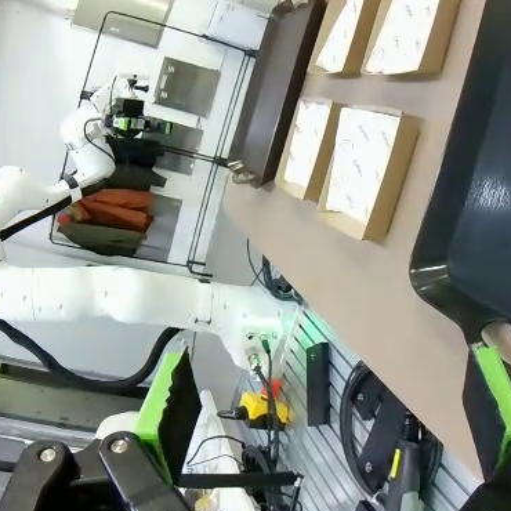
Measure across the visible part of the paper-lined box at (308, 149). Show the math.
Actual size ≈ 14.9 cm
Endpoints: (295, 197), (322, 100)
Size in the image = sqrt((322 - 295)^2 + (197 - 100)^2) = 101 px
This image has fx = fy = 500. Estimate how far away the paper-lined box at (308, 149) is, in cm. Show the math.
Distance from the camera = focal length * actual size / size in the image = 500 * 14.9 / 101 = 73.8 cm
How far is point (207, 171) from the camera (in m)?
4.326
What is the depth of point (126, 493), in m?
0.080
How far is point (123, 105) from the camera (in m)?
1.008
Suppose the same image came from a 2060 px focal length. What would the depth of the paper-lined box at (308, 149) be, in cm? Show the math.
Distance from the camera = focal length * actual size / size in the image = 2060 * 14.9 / 101 = 303.9 cm
